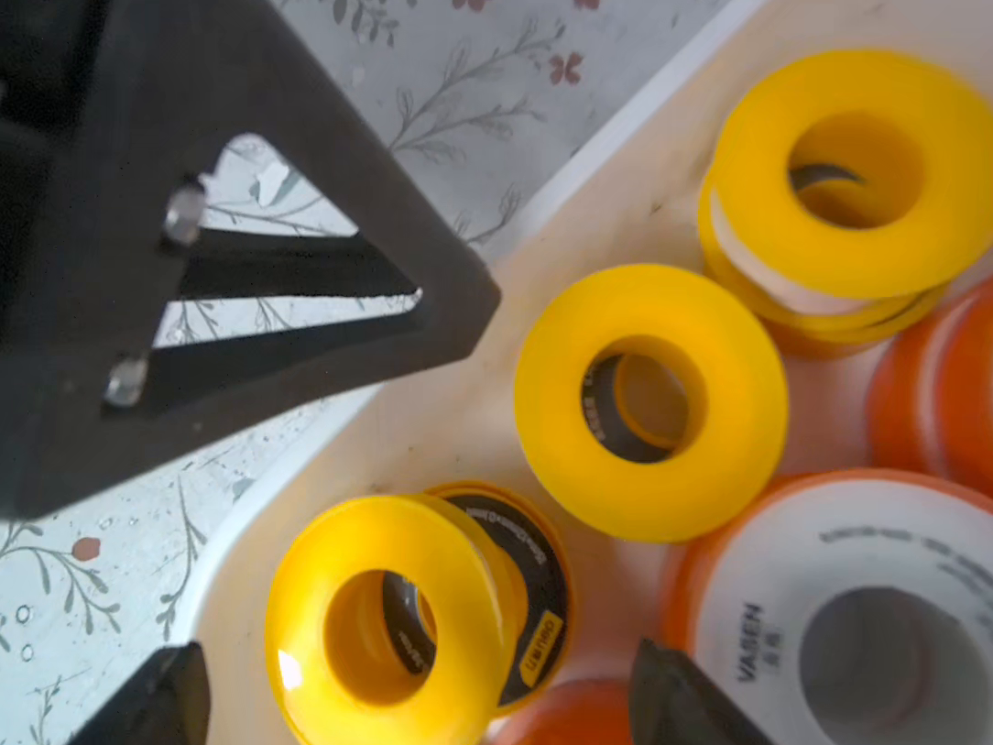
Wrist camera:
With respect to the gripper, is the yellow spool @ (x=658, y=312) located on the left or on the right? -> right
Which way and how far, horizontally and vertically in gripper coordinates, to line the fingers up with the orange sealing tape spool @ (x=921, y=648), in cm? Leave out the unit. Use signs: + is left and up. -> -10.6, -2.5
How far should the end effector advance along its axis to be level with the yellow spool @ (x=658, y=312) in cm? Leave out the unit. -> 6.7
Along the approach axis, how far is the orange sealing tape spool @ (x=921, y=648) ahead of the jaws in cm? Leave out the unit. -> 2.7
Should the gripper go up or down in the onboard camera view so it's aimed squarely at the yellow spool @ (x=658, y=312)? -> up
